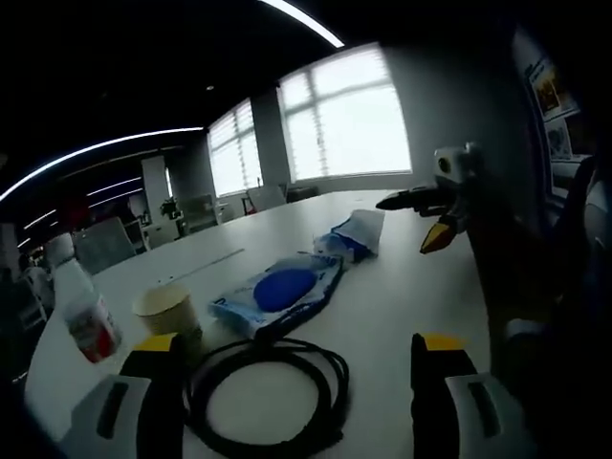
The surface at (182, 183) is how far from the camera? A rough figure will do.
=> 18 feet.
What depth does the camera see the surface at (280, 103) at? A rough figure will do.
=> 9 feet.
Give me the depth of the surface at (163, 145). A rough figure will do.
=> 14 feet.
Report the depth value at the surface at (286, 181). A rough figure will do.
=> 10 feet.
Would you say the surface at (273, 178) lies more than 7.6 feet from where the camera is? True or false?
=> True.
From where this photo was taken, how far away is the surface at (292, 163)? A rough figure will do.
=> 10 feet.
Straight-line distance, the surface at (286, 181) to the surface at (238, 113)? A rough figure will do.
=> 7 feet.
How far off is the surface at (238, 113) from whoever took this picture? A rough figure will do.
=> 11 feet.
